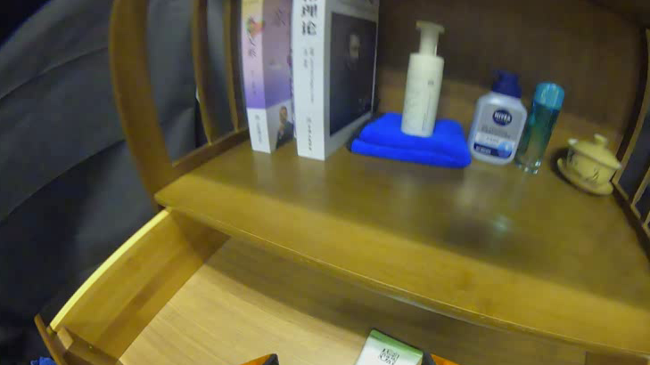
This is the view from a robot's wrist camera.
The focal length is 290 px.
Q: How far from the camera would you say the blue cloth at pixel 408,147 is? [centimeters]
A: approx. 32 centimeters
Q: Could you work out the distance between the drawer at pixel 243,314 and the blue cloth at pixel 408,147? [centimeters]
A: approx. 28 centimeters
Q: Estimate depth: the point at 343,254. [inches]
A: approx. 8 inches
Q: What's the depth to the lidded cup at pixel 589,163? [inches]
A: approx. 10 inches
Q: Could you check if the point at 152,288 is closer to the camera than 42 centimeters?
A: yep
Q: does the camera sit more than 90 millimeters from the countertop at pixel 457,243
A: yep
